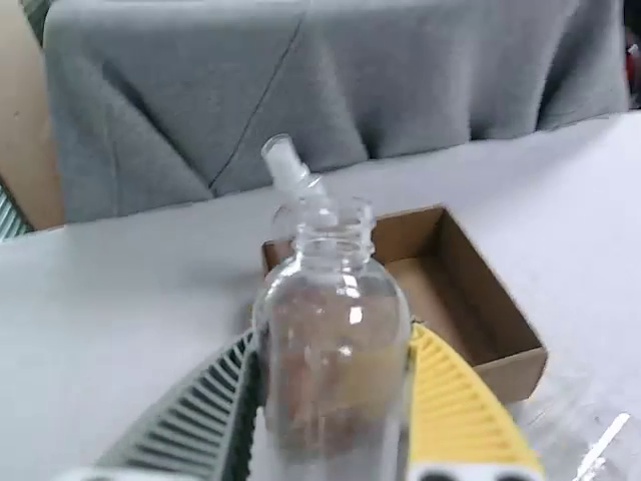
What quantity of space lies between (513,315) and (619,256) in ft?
0.50

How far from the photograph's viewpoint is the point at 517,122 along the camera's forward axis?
0.46 meters

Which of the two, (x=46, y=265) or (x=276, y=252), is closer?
(x=276, y=252)

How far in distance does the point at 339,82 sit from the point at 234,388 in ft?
1.12

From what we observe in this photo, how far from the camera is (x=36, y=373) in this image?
353 millimetres

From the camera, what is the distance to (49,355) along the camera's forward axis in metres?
0.36

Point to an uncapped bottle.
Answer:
(331, 300)

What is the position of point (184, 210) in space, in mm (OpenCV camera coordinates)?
(-147, -33, 485)

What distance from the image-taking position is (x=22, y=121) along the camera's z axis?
2.978 feet

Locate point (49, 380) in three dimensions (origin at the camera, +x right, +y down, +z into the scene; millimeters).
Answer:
(-209, 106, 348)

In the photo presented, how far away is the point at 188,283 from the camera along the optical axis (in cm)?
41.3

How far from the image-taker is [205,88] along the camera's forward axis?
0.37 metres

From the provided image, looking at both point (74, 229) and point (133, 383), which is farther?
point (74, 229)

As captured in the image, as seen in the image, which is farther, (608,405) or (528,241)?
(528,241)

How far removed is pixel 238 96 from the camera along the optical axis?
38.0 cm

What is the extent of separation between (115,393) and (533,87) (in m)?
0.45

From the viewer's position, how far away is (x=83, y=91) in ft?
1.14

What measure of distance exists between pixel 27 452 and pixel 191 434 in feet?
0.99
